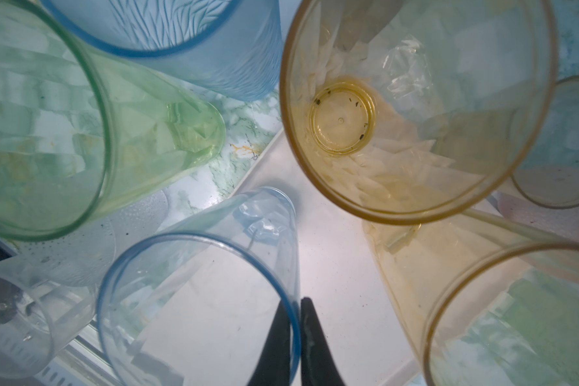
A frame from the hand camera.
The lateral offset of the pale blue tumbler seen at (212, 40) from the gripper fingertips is 1.0 inches left.
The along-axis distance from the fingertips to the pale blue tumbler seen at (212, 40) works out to 0.9 inches.
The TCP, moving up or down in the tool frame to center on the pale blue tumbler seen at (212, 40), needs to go 3.7 inches up.
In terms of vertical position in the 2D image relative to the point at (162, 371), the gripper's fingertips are further up.
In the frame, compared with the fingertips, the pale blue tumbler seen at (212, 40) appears higher.
